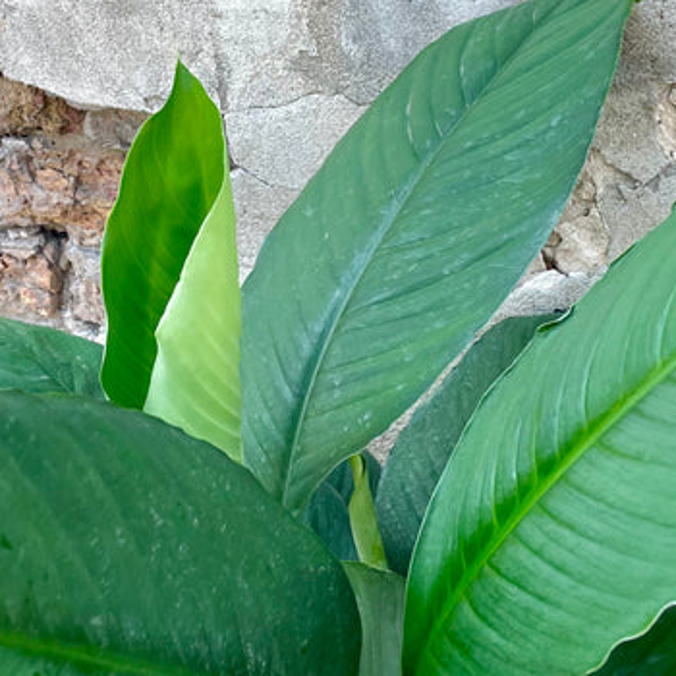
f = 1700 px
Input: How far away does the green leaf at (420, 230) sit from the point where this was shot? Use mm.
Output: Roughly 1032 millimetres
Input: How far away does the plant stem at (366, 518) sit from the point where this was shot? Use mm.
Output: Roughly 1068 millimetres
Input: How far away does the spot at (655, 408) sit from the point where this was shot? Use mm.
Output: Roughly 767 millimetres
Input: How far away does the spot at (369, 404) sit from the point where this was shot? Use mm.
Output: Roughly 974 millimetres
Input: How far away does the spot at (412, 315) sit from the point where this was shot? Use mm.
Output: Roughly 997 millimetres
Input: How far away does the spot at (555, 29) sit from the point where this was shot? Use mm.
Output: Roughly 1108 millimetres
